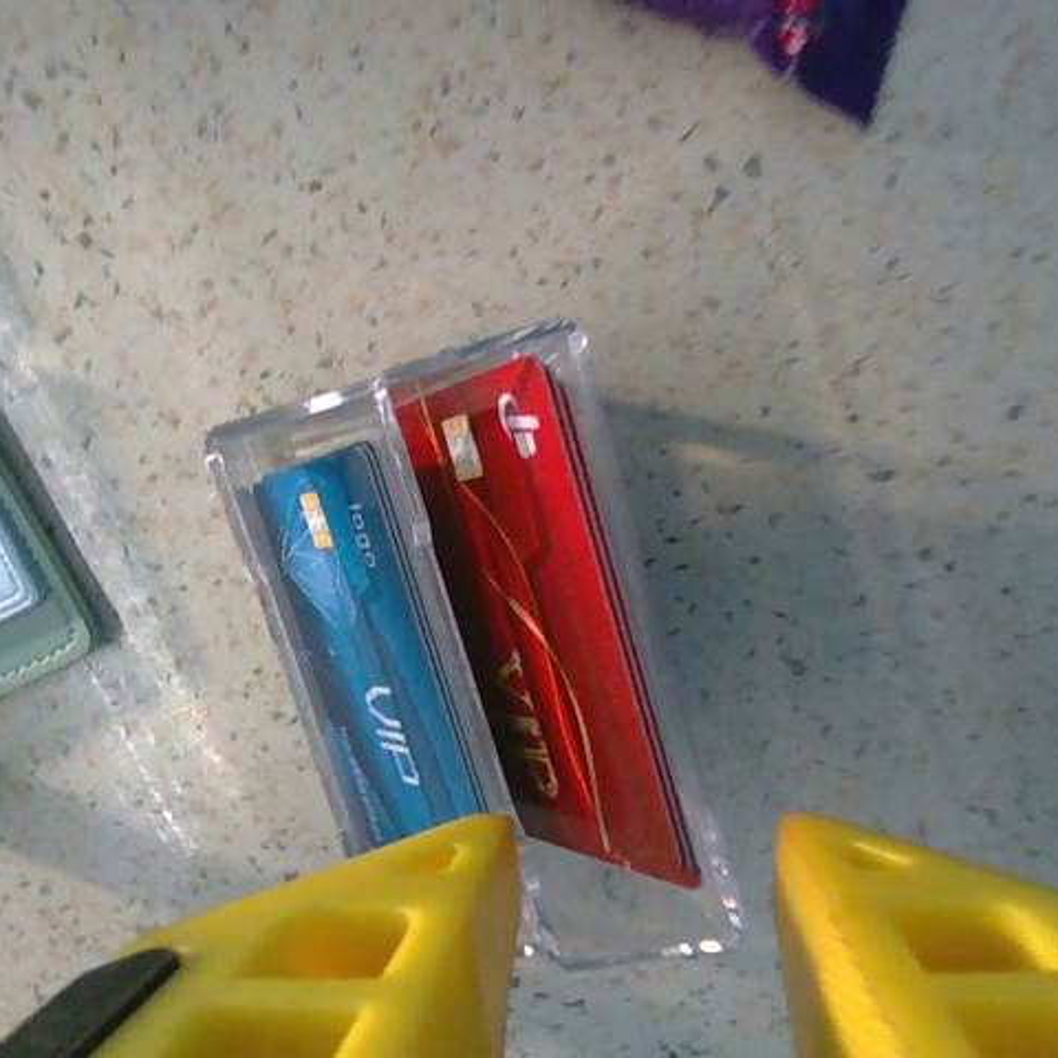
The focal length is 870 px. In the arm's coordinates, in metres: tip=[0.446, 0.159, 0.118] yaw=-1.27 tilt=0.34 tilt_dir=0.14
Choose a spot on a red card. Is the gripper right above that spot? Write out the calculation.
Red card: pixel (554, 640)
Going straight down, the gripper lands at: (629, 724)
Gap right in the image ~ -0.012 m
Gap up in the image ~ 0.012 m
Image right, in the arm's axes = (cos(yaw), sin(yaw)) = (cos(-1.27), sin(-1.27)) = (0.296, -0.955)
Image up, in the arm's axes = (-sin(yaw), cos(yaw)) = (0.955, 0.296)
Move = gap right * image right + gap up * image up = -0.012 * (0.296, -0.955) + 0.012 * (0.955, 0.296) = (0.008, 0.015) m
New position = tip + move = (0.446, 0.159) + (0.008, 0.015) = (0.454, 0.174) m
Distance to move = sqrt(0.008**2 + 0.015**2) = 0.017 m
Lined up (within 0.02 m)? 0.017 < 0.02, so yes
